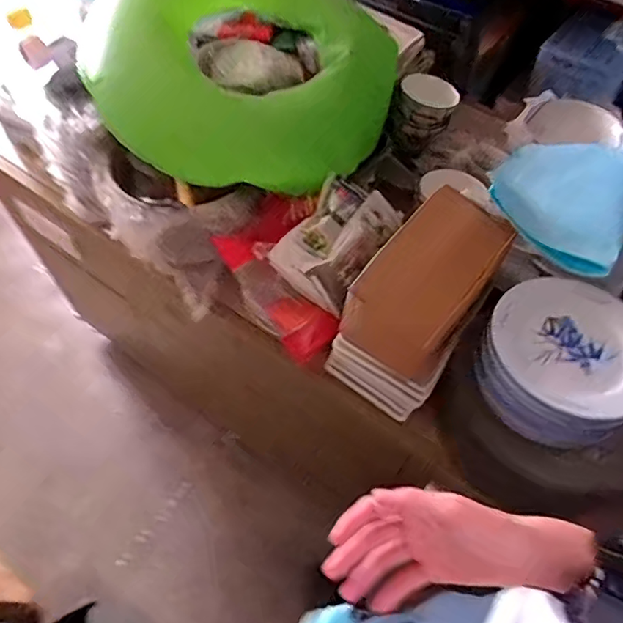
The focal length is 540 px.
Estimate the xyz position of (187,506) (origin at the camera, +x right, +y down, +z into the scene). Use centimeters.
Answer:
(-35.5, 55.4, 158.2)

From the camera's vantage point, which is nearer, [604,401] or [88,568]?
[604,401]

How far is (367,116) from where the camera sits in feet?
3.39

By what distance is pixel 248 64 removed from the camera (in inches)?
36.86

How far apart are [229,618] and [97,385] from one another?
0.89 meters

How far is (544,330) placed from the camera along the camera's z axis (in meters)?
0.70

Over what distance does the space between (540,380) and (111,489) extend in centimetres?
137.1

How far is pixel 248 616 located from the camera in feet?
4.89

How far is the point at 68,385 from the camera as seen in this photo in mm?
1945

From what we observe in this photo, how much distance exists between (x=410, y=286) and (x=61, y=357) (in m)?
1.58

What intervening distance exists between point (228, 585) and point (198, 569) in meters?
0.09

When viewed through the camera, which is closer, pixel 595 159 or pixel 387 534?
pixel 387 534

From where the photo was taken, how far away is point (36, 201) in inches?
46.08

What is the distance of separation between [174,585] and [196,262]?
1.05 metres

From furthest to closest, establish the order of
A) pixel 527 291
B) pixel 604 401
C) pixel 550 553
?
pixel 527 291 > pixel 604 401 > pixel 550 553

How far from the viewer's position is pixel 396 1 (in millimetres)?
1298

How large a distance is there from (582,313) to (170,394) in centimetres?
129.6

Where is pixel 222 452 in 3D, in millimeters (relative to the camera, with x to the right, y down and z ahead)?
(-265, 417, 1636)

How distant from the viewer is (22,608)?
1301 mm

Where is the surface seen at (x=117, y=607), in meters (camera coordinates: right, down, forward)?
(-0.499, 0.759, 1.442)

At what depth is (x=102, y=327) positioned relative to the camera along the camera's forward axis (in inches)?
67.41

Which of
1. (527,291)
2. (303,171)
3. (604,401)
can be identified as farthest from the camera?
(303,171)

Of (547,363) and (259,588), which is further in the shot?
(259,588)
